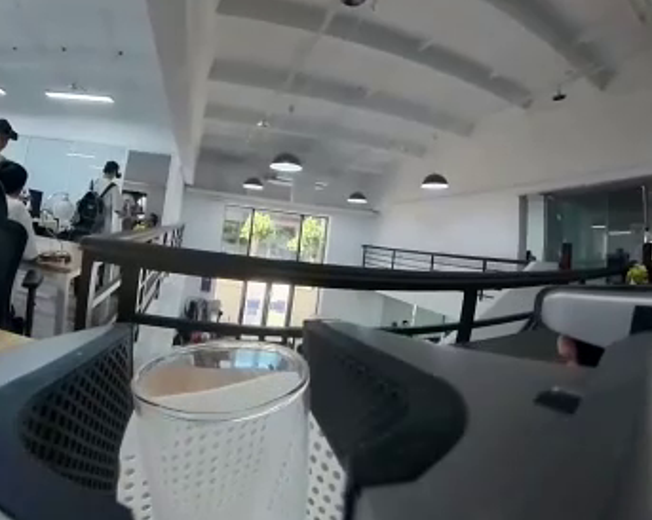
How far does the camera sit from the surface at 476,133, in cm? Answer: Its depth is about 617 centimetres.
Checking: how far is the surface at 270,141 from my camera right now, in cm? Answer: That's 627 centimetres.
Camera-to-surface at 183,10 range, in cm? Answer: Estimated at 92 centimetres.
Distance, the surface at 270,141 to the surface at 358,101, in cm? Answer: Estimated: 236 centimetres.
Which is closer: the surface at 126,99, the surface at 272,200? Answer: the surface at 126,99
